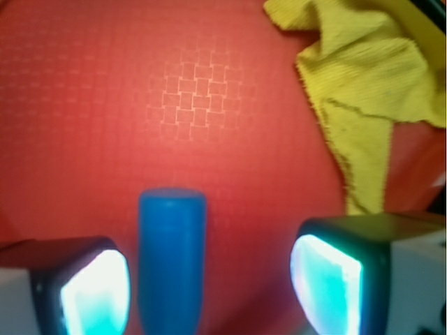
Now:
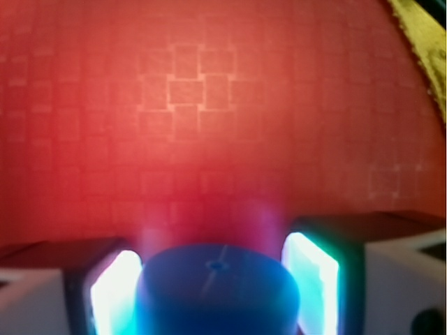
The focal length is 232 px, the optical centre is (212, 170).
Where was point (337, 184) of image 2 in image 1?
[259, 168]
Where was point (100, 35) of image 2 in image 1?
[143, 82]
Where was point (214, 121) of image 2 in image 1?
[197, 131]
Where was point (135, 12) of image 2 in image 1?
[162, 72]
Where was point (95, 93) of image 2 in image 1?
[139, 112]
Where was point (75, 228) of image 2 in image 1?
[122, 179]
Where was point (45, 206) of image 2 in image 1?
[108, 167]
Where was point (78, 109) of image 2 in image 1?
[130, 119]
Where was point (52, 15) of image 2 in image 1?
[117, 66]
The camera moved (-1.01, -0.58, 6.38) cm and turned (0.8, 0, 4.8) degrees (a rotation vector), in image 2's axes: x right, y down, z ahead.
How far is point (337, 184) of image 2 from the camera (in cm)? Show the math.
Same point in image 1: (259, 168)
Lens distortion: small
Without the rotation = (259, 168) rotated by (-0.8, 0, -4.8) degrees = (259, 167)
Disparity in x = 259 - 337 = -78 px
Pixels from centre = 259 - 212 = 47 px
Depth = (focal length · move right - pixels from centre · move ahead) / disparity = (232 · (-1.01) - 47 · 6.38) / (-78) = (-234.32 - 299.86) / (-78) = -534.18 / (-78) = 6.8 cm
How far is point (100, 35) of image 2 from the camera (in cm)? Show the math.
Same point in image 1: (143, 82)
Lens distortion: too large to triangulate
Depth by eye ≈ 6.1 cm
